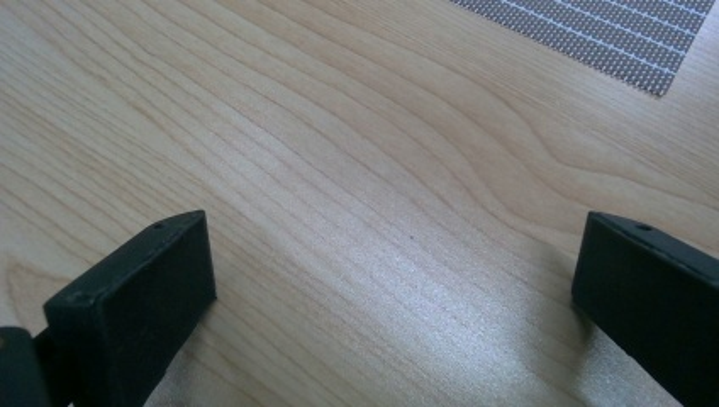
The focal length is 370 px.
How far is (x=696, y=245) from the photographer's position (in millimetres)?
102

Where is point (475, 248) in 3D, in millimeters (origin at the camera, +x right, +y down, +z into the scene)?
(32, 12, 101)

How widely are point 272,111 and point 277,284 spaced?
2.30 inches

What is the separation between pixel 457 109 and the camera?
4.83 inches

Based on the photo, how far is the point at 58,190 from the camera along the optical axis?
0.109 m

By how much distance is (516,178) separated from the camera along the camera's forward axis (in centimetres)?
11.1

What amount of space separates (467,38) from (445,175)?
0.202 ft

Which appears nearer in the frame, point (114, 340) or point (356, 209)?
point (114, 340)

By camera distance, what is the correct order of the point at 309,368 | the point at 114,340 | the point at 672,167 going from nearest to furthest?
the point at 114,340 < the point at 309,368 < the point at 672,167

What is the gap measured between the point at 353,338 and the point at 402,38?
108 millimetres

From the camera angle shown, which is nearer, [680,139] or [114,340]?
[114,340]

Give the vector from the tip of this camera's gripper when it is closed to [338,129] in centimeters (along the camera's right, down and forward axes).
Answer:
(-1.5, -3.0, 0.7)

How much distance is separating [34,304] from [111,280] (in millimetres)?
64

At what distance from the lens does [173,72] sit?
0.430ft

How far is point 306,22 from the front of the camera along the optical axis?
0.142 metres

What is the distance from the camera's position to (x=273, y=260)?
10.0 centimetres

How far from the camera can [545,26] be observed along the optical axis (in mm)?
140

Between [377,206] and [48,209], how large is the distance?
0.096 meters

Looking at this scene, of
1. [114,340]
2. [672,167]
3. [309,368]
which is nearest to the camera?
[114,340]

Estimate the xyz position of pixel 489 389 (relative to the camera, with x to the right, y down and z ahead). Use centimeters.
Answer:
(3.0, 4.3, 8.5)

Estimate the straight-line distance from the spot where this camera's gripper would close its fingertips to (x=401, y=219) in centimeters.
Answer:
0.8

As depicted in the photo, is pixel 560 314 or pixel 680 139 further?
pixel 680 139

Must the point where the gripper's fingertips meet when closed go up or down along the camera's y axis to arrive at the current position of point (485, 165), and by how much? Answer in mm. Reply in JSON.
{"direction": "up", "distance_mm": 18}

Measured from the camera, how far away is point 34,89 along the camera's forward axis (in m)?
0.128

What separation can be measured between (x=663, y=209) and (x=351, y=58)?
0.109m

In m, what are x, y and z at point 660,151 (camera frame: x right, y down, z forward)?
(0.095, -0.016, 0.115)

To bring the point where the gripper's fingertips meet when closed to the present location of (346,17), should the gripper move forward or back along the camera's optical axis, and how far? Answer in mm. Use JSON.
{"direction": "forward", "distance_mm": 31}
